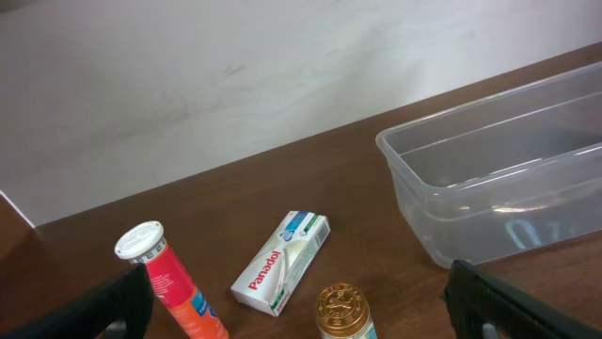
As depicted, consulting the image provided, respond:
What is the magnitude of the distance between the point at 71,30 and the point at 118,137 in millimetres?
185

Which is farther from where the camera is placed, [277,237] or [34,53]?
[34,53]

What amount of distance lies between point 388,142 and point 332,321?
191mm

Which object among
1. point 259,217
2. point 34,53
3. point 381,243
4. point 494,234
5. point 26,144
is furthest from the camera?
point 26,144

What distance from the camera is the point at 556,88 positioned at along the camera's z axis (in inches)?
12.77

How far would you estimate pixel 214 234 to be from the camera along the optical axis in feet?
1.407

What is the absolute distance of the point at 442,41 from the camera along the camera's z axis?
1.896ft

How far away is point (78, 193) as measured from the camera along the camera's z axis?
1.999 ft

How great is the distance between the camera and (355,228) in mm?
360

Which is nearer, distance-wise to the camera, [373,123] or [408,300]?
[408,300]

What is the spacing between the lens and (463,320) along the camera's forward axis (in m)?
0.086

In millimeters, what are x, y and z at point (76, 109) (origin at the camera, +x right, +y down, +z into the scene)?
(-404, -108, 541)

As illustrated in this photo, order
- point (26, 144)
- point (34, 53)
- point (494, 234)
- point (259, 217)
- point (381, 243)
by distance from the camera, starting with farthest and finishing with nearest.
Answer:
point (26, 144) → point (34, 53) → point (259, 217) → point (381, 243) → point (494, 234)

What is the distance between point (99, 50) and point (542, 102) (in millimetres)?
639

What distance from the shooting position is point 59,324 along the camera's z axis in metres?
0.060

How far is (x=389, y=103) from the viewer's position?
0.618 m

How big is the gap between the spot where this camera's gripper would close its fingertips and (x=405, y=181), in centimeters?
18.7

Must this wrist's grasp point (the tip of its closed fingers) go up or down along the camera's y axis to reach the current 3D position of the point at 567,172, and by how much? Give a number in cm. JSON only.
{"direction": "up", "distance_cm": 3.2}

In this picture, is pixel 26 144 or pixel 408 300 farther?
pixel 26 144

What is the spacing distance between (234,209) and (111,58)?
335 millimetres

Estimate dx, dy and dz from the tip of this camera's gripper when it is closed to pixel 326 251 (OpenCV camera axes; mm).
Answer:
(28, 57, 245)

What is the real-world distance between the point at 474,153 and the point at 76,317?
0.379 meters

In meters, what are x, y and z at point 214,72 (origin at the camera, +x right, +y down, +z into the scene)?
(-0.156, -0.173, 0.546)

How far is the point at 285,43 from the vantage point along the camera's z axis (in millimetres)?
541

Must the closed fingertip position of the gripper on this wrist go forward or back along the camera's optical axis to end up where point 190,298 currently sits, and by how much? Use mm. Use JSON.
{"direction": "forward", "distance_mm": 129}

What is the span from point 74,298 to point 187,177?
0.285m

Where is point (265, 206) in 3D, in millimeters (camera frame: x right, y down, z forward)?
(-54, 54, 453)
